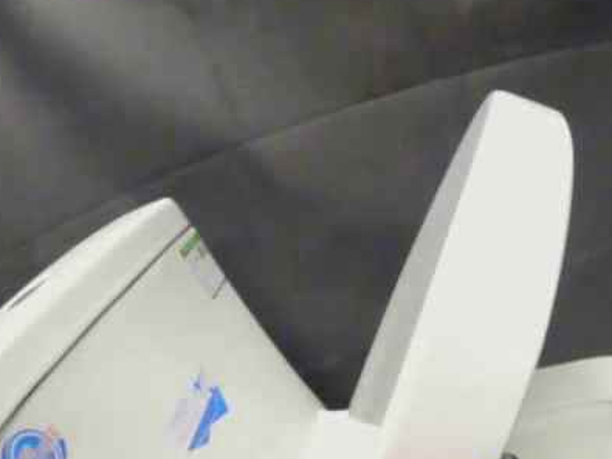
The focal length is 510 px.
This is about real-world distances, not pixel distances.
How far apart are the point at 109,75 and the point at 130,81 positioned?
0.037m

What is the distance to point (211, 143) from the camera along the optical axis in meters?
0.655

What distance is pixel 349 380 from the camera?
0.758 meters

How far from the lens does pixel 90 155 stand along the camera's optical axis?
2.138 ft

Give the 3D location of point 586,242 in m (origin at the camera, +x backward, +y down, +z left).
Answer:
(-0.703, 0.018, -0.432)

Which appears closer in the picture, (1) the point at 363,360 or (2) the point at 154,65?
(2) the point at 154,65

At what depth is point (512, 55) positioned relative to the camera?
24.52 inches

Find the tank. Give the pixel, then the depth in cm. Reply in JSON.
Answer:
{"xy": [118, 402], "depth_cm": 34.1}

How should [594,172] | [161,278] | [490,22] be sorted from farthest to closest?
[594,172] > [490,22] > [161,278]

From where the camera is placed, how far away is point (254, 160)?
663 millimetres

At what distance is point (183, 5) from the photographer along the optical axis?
599mm

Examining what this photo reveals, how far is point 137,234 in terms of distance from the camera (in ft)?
1.421

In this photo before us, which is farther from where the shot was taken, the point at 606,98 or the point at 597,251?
the point at 597,251

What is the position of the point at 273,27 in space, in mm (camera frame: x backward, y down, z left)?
(-610, -291, 64)

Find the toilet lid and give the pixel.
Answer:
(470, 293)

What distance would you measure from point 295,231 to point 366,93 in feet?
0.740

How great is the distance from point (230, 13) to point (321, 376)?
23.61 inches

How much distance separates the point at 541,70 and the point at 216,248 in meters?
0.527

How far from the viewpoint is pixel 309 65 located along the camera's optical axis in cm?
62.8
